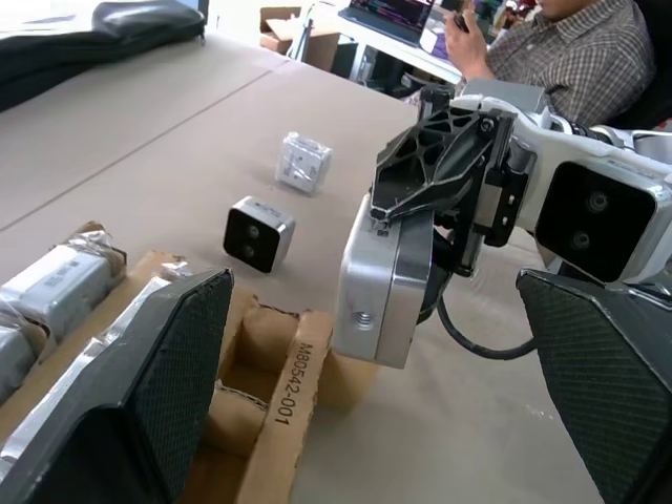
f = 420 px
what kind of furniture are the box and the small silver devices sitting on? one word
table
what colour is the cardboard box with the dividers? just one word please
brown
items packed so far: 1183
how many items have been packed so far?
1183 items have been packed so far.
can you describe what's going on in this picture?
a robot gripper is holding a silver, boxy device over an open cardboard box with dividers. a couple of similar small devices sit nearby, and some more wrapped in plastic are on the left. someone in a checked shirt is sitting in the background near a laptop.
What is the direct line distance between the spot at x=292, y=140 and the plaid shirt at x=566, y=51 in centimetres? Number only.
79.9
Does the spot at x=501, y=456 appear closer to the camera than the plaid shirt at x=566, y=51 in this picture?
yes
Q: distance between the spot at x=501, y=456 and the spot at x=81, y=364 in centimetres? Number only.
21.1
Is the camera more than 41 cm away from the spot at x=294, y=404?
no
